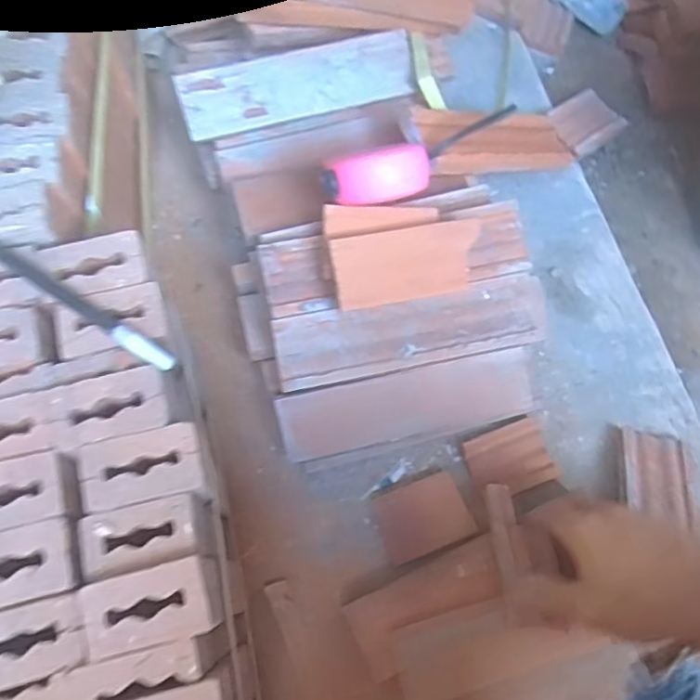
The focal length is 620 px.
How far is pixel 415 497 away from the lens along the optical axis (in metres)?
0.56

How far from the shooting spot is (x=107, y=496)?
33.9 cm

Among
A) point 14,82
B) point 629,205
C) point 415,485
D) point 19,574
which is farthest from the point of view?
point 629,205

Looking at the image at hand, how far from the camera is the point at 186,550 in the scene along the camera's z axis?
33.4 centimetres

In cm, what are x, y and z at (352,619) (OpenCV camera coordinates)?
(0.2, 22.0, 51.0)

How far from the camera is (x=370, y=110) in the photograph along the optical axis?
2.034ft

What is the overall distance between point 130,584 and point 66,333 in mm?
152

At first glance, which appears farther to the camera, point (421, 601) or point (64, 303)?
point (421, 601)

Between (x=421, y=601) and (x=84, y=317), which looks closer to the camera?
(x=84, y=317)

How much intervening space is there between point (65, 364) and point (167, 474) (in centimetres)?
9.5

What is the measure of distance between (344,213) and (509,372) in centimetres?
20.9

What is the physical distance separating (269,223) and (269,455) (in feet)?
0.70

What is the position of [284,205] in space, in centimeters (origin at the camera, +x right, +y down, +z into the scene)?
(-6.1, -13.4, 57.8)

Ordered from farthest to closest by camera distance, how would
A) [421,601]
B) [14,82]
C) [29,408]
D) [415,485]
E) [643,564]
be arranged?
[415,485], [421,601], [14,82], [643,564], [29,408]

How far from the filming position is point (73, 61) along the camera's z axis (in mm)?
471

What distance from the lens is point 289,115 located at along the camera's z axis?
60.8 cm

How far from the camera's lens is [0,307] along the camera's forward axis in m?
0.38

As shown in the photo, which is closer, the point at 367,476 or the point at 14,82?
the point at 14,82

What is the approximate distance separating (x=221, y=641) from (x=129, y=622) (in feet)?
0.22

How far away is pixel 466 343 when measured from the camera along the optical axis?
0.56m

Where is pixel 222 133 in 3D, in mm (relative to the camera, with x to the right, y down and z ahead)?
(-122, -208, 599)

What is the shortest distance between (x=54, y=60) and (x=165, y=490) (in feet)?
1.04

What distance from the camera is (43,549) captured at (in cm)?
32.8
